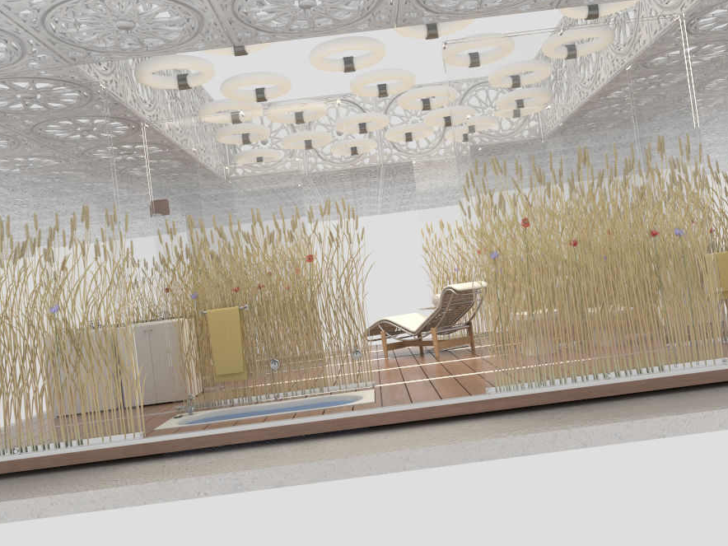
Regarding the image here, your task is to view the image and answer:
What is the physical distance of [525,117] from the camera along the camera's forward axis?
531cm

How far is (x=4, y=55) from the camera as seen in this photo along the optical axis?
5167 millimetres

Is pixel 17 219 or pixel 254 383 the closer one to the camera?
pixel 17 219

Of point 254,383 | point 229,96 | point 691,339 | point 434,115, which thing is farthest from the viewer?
point 434,115

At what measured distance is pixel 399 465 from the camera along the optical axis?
4592 mm

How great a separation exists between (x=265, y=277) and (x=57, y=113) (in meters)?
2.17

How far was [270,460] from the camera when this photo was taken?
15.7 feet

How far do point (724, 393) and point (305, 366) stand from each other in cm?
338

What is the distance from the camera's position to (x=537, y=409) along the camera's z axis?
536cm

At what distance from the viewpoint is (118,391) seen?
17.4 ft

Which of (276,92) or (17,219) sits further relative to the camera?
(276,92)

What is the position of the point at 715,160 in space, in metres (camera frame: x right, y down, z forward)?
(3.19, -1.02, 6.54)

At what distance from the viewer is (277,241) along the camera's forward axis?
258 inches

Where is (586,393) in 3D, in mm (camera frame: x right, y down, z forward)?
(1620, 875, 5278)

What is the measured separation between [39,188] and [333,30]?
2418 mm

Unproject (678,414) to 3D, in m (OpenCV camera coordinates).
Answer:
(1.99, 0.90, 4.59)

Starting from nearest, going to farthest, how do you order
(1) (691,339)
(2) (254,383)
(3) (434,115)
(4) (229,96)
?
(1) (691,339)
(2) (254,383)
(4) (229,96)
(3) (434,115)

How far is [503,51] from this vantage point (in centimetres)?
533

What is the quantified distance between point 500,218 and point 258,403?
8.79ft

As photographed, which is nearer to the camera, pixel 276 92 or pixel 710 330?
pixel 710 330

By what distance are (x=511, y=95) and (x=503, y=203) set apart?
0.80 metres

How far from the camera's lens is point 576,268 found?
5281mm

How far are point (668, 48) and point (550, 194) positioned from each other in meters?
1.40
